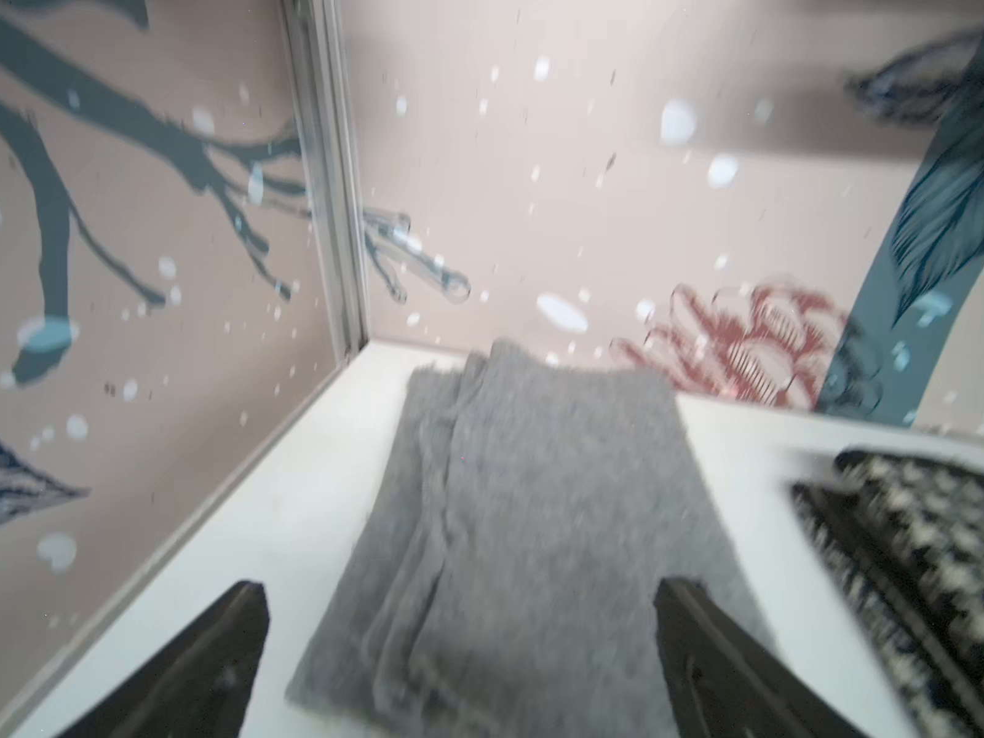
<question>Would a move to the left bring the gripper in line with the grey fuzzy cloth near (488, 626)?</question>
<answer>no</answer>
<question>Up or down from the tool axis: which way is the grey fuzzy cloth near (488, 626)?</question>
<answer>down</answer>
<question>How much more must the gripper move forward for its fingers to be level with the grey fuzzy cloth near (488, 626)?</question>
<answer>approximately 0.059 m</answer>
